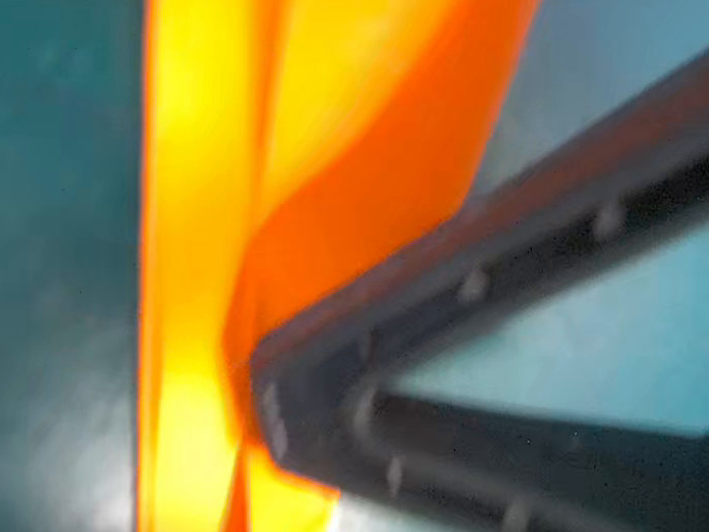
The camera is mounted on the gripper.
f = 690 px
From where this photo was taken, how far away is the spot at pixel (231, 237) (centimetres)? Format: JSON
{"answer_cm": 9.2}

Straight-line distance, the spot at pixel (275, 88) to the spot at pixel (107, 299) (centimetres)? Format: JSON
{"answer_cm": 3.5}

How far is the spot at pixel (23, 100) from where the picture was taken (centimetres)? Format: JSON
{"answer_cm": 7.4}

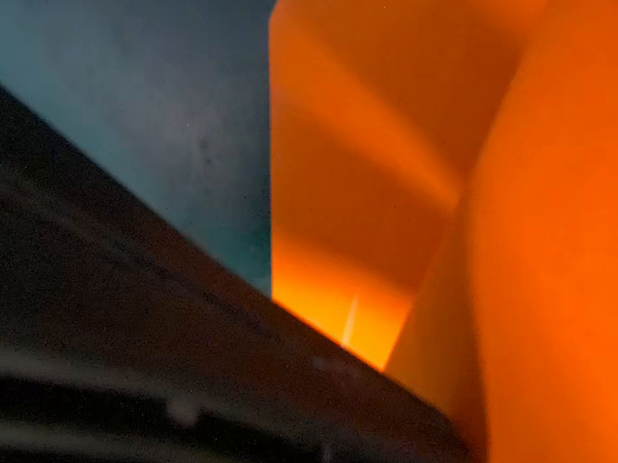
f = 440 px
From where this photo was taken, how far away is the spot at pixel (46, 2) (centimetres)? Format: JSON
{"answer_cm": 15.3}

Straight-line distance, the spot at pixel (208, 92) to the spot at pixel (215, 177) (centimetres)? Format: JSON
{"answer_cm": 2.0}

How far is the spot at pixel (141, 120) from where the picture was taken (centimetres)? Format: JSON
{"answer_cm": 12.9}

